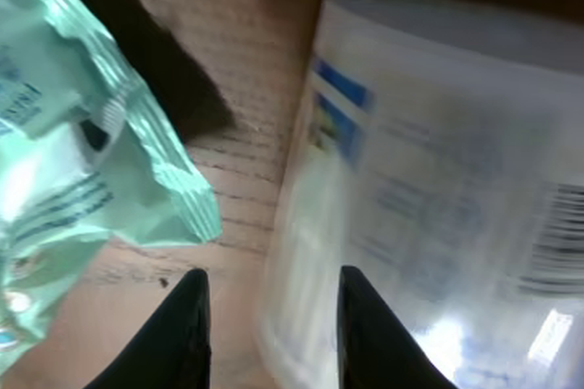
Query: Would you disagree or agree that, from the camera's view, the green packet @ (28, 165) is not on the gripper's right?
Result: Agree.
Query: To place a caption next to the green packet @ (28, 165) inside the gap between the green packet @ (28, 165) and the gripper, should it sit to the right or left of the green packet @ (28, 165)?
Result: Right.
